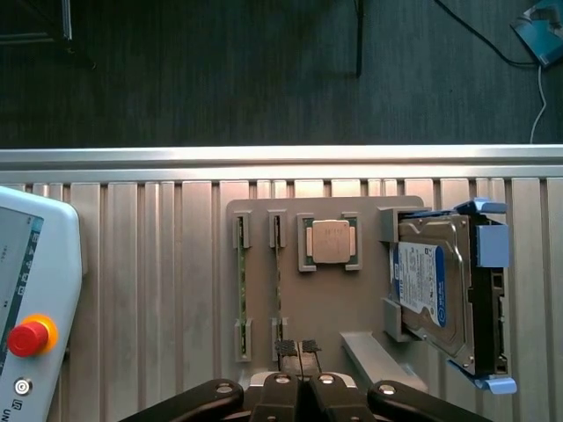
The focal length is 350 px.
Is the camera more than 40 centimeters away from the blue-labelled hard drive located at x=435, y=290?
No

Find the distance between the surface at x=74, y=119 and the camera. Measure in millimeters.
Somewhere near 1202 millimeters.

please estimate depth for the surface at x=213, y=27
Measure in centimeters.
The surface at x=213, y=27 sits about 124.9 centimeters away.

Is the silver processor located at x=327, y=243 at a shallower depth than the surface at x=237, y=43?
Yes

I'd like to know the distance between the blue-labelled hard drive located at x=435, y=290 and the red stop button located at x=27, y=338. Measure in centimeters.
They're about 34.6 centimeters apart.

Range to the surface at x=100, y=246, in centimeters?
36.5 centimeters from the camera.

